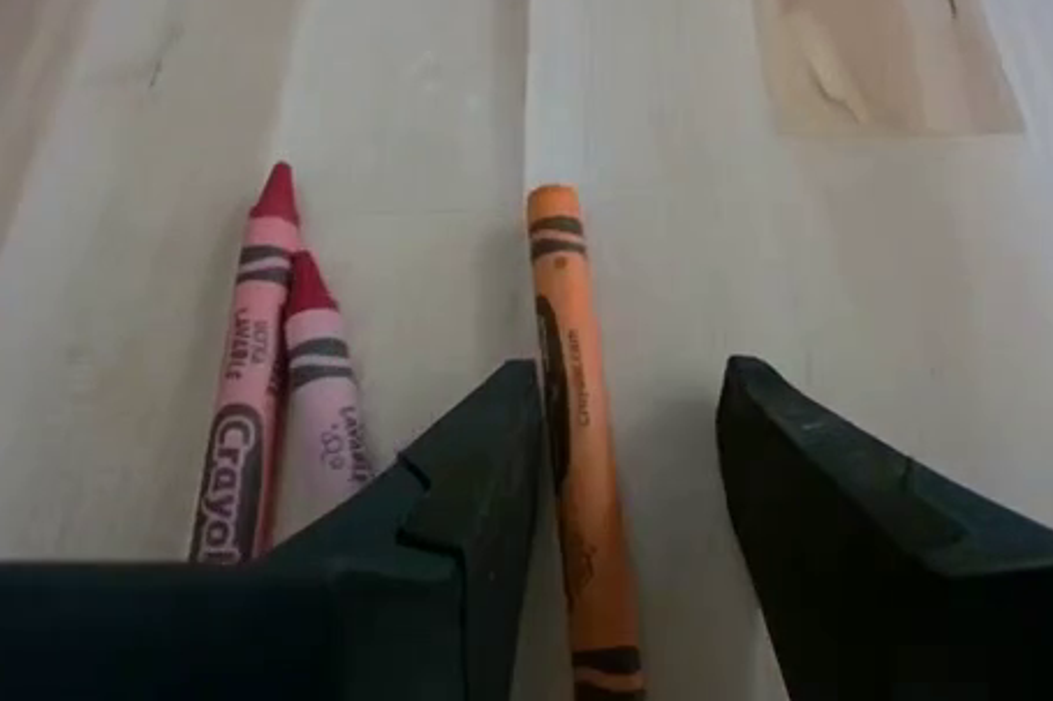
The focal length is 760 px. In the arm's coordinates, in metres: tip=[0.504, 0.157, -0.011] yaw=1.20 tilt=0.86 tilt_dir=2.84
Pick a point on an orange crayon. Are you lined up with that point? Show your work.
Orange crayon: at (572, 424)
Spot straight below the gripper: (644, 409)
Gap right in the image ~ -0.008 m
Gap up in the image ~ -0.009 m
Image right, in the arm's axes = (cos(yaw), sin(yaw)) = (cos(1.20), sin(1.20)) = (0.362, 0.932)
Image up, in the arm's axes = (-sin(yaw), cos(yaw)) = (-0.932, 0.362)
Move = gap right * image right + gap up * image up = -0.008 * (0.362, 0.932) + (-0.009) * (-0.932, 0.362) = (0.005, -0.011) m
Target = tip + move = (0.504, 0.157) + (0.005, -0.011) = (0.509, 0.146) m
Length of the move = sqrt(0.005**2 + (-0.011)**2) = 0.012 m
Lined up (within 0.02 m)? 0.012 < 0.02, so yes
